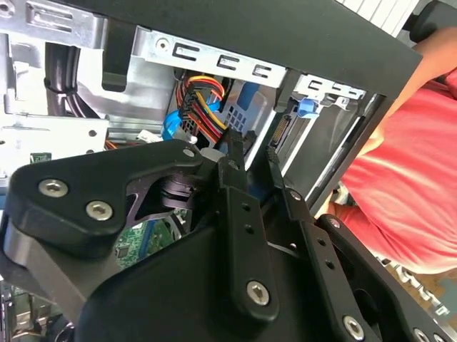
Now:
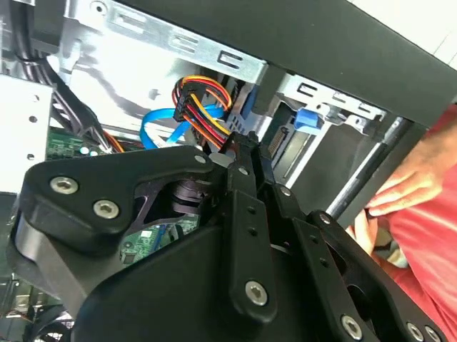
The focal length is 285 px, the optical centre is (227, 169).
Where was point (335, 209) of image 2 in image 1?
[324, 177]
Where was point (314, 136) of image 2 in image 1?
[309, 119]
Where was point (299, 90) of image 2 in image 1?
[309, 86]
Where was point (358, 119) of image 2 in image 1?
[343, 99]
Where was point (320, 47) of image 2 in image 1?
[329, 50]
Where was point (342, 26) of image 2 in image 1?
[345, 30]
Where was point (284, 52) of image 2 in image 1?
[303, 58]
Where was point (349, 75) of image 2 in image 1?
[347, 68]
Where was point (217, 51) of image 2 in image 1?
[253, 66]
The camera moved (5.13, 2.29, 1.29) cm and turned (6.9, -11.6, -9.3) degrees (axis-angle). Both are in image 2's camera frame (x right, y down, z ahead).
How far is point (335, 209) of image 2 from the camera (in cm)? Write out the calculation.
Same point in image 1: (324, 177)
Lens distortion: small
Without the rotation = (324, 177) rotated by (-6.9, 11.6, 9.3) degrees = (390, 237)
Disparity in x = 390 − 335 = 55 px
Pixels from centre = 390 − 227 = 163 px
Depth = (focal length × move right − pixels from centre × move ahead) ÷ disparity = (285 × 5.13 − 163 × 1.29) ÷ 55 = (1462.05 − 210.27) ÷ 55 = 1251.78 ÷ 55 = 22.8 cm
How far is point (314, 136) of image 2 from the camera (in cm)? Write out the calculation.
Same point in image 1: (309, 119)
Lens distortion: small
Without the rotation = (309, 119) rotated by (-6.9, 11.6, 9.3) degrees = (380, 171)
Disparity in x = 380 − 314 = 66 px
Pixels from centre = 380 − 227 = 153 px
Depth = (focal length × move right − pixels from centre × move ahead) ÷ disparity = (285 × 5.13 − 153 × 1.29) ÷ 66 = (1462.05 − 197.37) ÷ 66 = 1264.68 ÷ 66 = 19.2 cm
